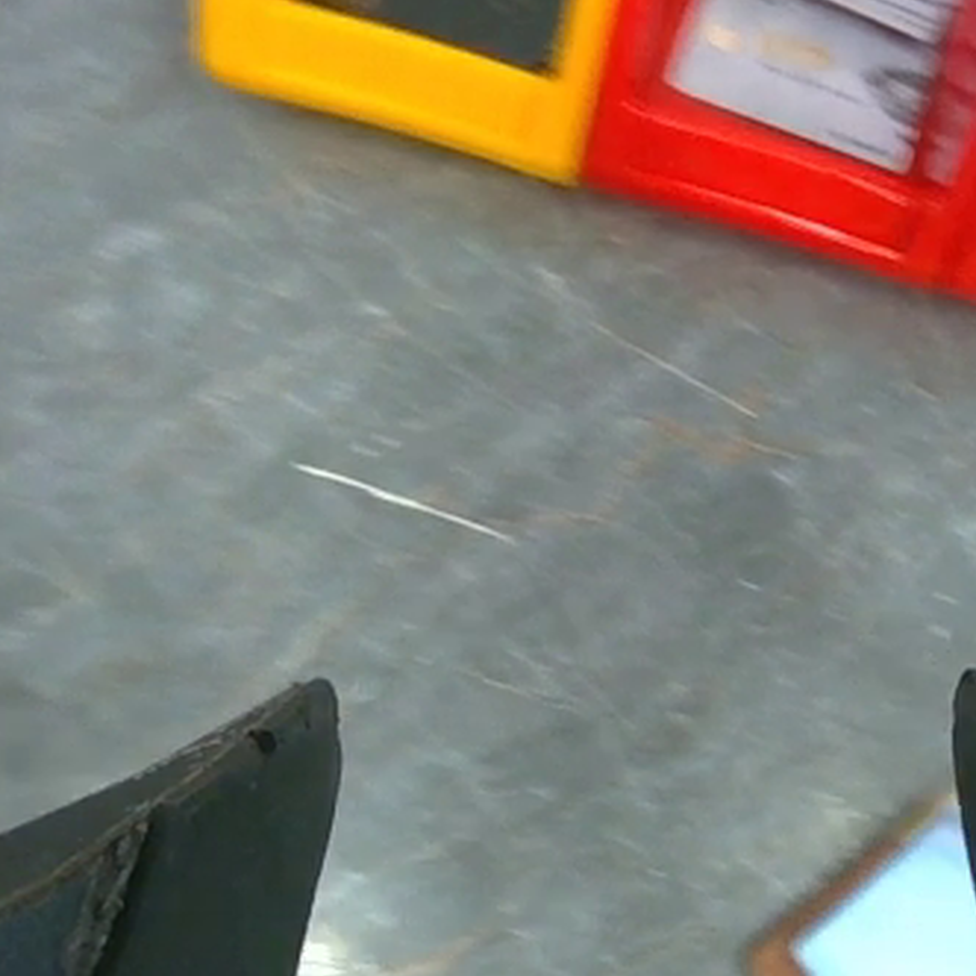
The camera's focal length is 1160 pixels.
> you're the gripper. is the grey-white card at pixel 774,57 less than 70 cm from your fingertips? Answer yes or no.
Yes.
